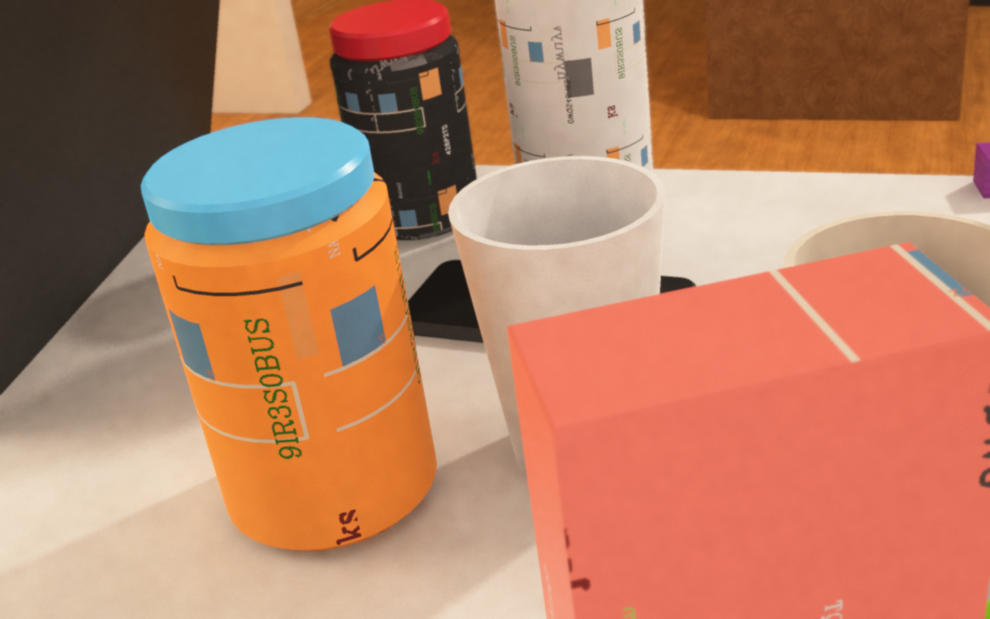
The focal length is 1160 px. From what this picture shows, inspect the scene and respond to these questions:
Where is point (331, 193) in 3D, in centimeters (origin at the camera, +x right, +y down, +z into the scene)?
(-5.4, -3.8, 38.3)

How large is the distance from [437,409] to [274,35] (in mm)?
2729

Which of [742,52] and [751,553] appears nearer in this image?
[751,553]

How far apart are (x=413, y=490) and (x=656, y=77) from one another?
275.8 centimetres

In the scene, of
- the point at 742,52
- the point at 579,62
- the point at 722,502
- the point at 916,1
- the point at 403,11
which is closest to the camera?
the point at 722,502

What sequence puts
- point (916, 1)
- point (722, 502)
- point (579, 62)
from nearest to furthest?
point (722, 502) < point (579, 62) < point (916, 1)

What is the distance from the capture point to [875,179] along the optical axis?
0.67 metres

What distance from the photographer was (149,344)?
60.4 centimetres

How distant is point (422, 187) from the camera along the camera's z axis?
0.65 metres

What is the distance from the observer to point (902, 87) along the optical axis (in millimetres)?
2591

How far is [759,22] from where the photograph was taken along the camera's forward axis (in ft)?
8.60

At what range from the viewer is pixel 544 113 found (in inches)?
23.48

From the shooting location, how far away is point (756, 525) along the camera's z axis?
22.5 centimetres

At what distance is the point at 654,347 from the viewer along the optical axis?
225mm

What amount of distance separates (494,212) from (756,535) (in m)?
0.25

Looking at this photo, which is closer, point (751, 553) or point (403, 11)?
point (751, 553)

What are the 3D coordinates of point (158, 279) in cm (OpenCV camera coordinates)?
(-11.7, -1.0, 40.5)

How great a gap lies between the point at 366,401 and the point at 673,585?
0.677 feet

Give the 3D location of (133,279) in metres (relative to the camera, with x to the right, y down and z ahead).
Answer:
(-0.210, -0.017, 0.674)

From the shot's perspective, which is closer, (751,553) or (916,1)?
(751,553)

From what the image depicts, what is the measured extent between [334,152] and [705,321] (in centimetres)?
20.4

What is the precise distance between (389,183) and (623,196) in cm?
22.9

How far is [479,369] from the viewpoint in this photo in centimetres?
54.4
